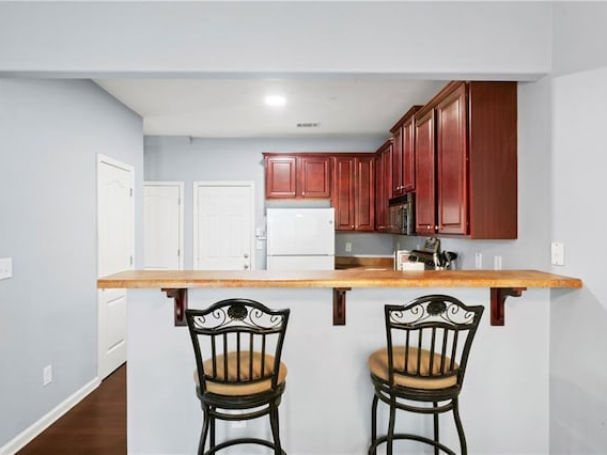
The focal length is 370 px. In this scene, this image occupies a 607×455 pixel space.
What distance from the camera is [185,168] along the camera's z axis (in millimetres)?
4936

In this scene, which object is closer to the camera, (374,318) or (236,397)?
(236,397)

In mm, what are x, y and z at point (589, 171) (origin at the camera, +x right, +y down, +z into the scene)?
(1316, -259, 1725)

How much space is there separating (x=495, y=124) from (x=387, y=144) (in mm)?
1959

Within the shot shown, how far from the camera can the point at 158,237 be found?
4.95 m

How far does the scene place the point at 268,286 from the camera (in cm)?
179

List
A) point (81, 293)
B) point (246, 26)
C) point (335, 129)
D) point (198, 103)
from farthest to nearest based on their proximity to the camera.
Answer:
point (335, 129)
point (198, 103)
point (81, 293)
point (246, 26)

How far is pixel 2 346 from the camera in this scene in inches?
83.6

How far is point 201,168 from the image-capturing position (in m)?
4.95

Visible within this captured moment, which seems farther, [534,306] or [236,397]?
[534,306]

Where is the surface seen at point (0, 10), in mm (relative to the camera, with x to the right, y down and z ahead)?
(-1600, -1148, 1910)

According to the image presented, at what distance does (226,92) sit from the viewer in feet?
10.7

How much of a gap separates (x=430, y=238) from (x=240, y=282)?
8.09 ft

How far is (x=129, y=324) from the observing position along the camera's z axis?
6.58 ft

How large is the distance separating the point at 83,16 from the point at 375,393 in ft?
8.17

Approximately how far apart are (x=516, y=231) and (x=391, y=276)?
0.92 m

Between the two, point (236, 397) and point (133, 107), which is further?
point (133, 107)

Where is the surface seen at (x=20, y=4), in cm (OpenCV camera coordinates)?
(-149, -118, 191)

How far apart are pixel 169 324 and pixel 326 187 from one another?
3060 millimetres

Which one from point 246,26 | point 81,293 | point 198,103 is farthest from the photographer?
point 198,103

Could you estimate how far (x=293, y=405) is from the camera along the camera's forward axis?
6.71 ft

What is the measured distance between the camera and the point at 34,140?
2418 mm

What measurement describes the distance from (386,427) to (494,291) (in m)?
0.96
